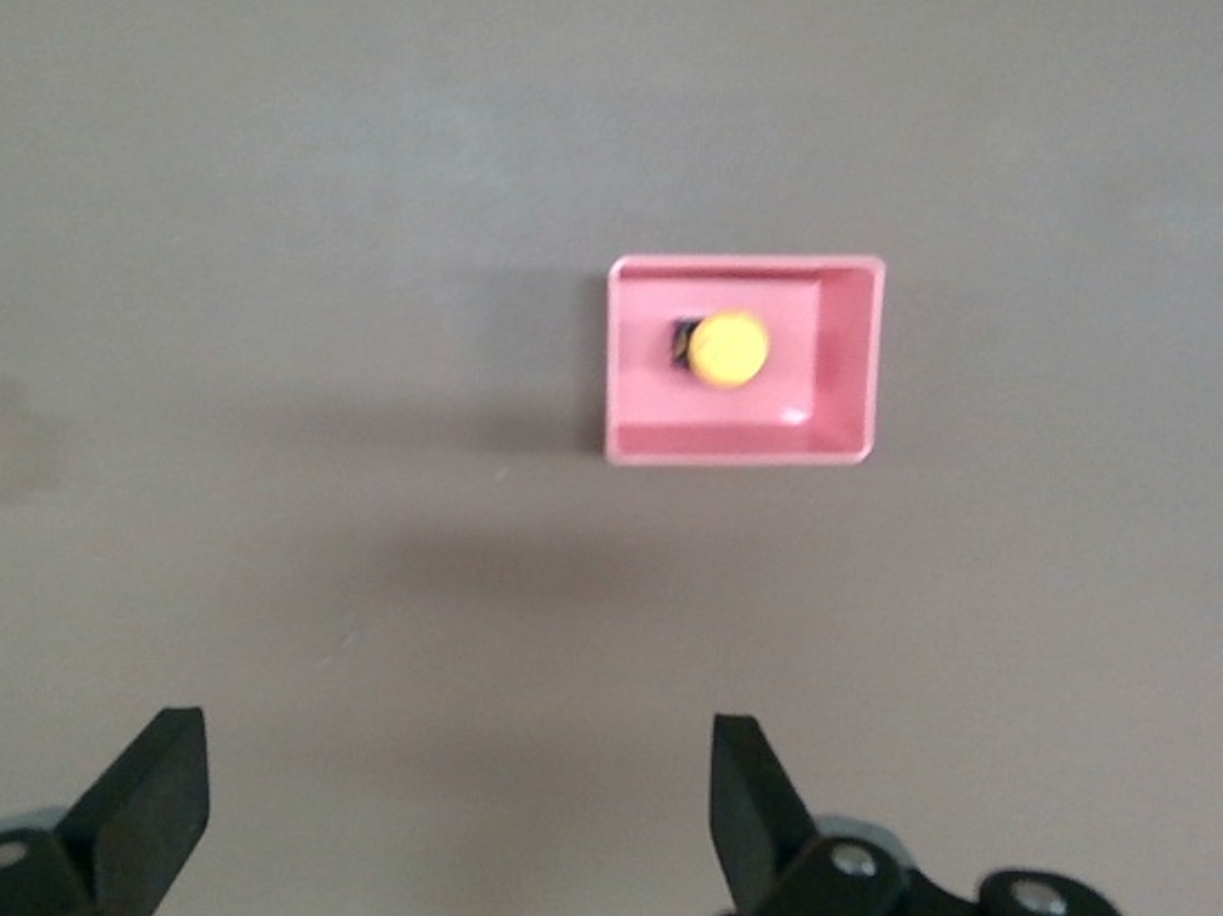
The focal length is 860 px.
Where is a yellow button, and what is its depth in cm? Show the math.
Position in the image: (728, 347)
Opposite edges: (688, 349), (768, 349)
Apparent size = 768 - 688 = 80 px
Real size ≈ 4.1 cm
Distance = focal length * real size / apparent size = 860 * 4.1 / 80 = 44.1 cm
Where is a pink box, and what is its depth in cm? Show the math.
Position in the image: (808, 410)
Opposite edges: (608, 360), (877, 360)
Apparent size = 877 - 608 = 269 px
Real size ≈ 15.2 cm
Distance = focal length * real size / apparent size = 860 * 15.2 / 269 = 48.6 cm
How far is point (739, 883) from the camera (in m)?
0.128
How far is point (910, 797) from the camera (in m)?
0.577
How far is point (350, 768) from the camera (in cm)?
56.2
